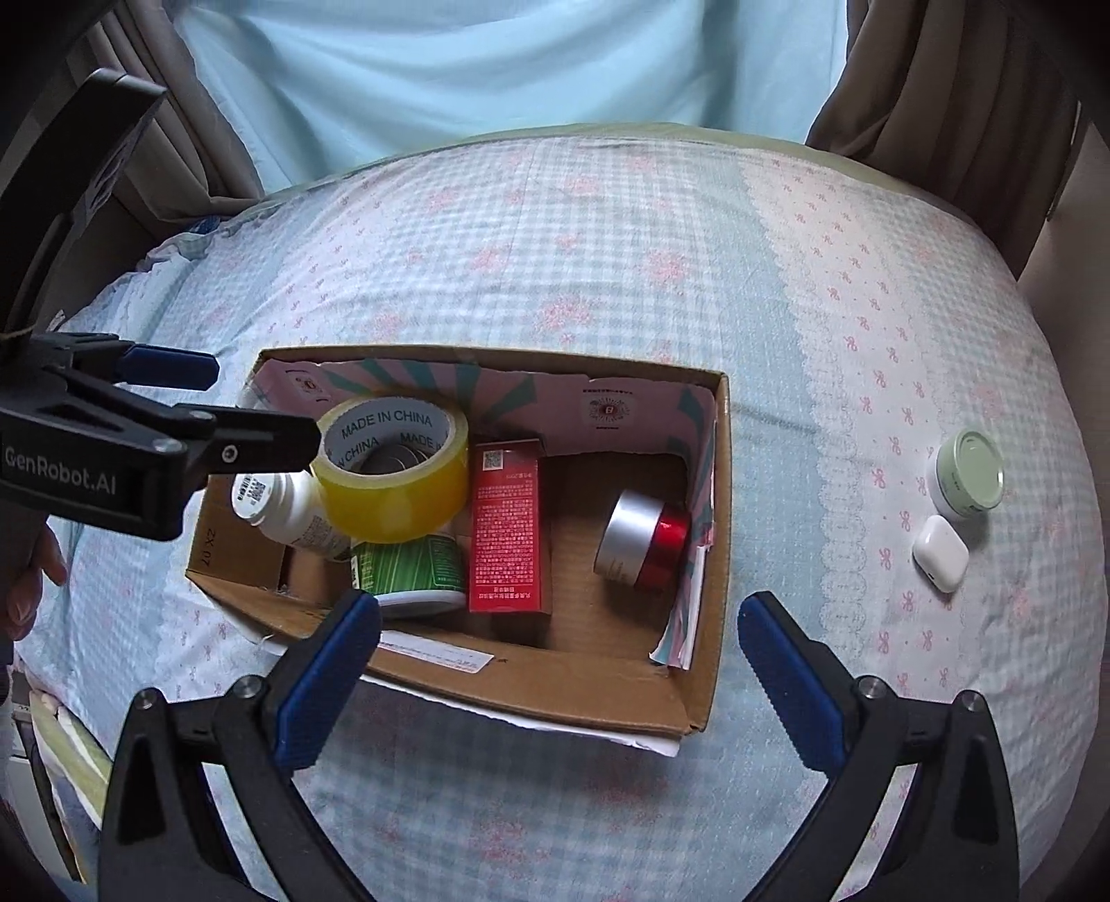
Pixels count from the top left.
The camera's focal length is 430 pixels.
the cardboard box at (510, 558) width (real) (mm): 43
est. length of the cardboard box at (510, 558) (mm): 102
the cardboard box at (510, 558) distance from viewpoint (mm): 233
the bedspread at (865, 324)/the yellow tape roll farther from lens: bedspread
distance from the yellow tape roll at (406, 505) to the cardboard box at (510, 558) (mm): 66
